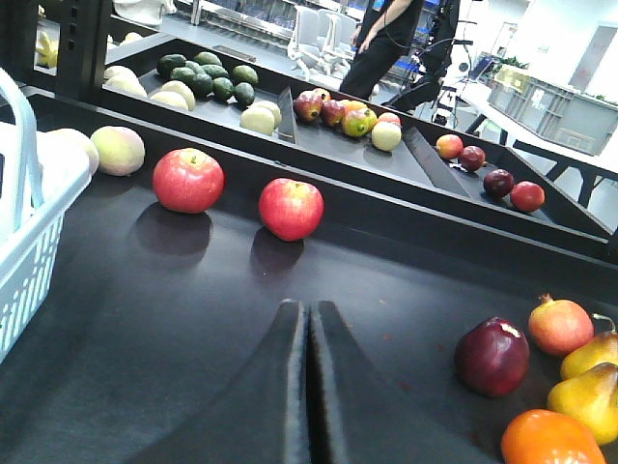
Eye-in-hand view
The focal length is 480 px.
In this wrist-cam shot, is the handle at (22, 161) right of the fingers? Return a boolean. false
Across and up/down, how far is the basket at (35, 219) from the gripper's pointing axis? left 17.8 centimetres / down 4.6 centimetres
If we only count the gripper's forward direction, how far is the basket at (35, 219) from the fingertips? 19.8 centimetres
